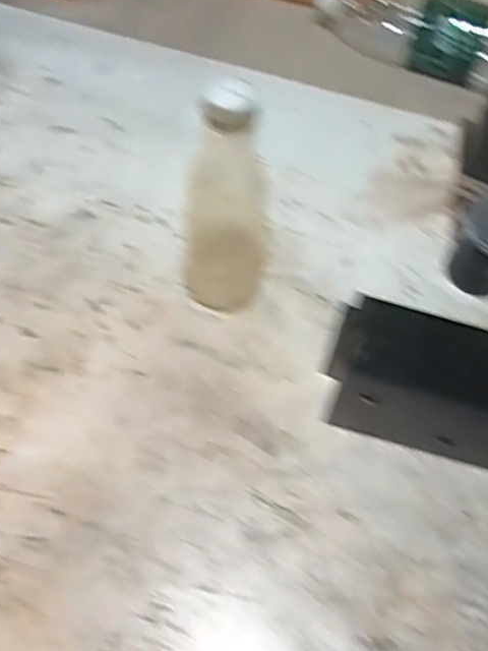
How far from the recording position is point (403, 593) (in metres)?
0.467

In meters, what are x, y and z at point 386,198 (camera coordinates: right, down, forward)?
(0.172, -0.152, 0.725)

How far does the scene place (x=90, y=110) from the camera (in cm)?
81.2

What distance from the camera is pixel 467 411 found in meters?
0.512

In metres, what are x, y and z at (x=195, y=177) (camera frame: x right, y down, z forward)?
(-0.040, -0.124, 0.514)

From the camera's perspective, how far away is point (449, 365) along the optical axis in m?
0.510

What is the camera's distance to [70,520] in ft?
1.602

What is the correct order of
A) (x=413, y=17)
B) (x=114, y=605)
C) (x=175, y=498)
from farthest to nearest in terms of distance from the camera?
(x=413, y=17) > (x=175, y=498) > (x=114, y=605)

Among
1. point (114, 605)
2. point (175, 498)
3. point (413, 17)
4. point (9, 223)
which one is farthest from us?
point (413, 17)

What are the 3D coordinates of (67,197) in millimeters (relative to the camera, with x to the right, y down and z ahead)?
(-201, -146, 704)

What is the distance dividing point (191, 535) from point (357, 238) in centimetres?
37.6

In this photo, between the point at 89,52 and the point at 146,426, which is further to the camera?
the point at 89,52

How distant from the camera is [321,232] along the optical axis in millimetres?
688

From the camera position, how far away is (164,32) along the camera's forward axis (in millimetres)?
927

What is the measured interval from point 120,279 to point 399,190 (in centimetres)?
35.0

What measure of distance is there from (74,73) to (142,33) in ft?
0.516

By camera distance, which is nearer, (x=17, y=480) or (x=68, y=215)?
(x=17, y=480)

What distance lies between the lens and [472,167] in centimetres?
71.1

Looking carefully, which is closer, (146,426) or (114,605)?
(114,605)

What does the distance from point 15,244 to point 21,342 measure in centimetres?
13.0

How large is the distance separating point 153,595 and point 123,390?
17.9 cm

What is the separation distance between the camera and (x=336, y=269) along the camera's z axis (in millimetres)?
660

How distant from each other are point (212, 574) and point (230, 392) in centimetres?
16.0
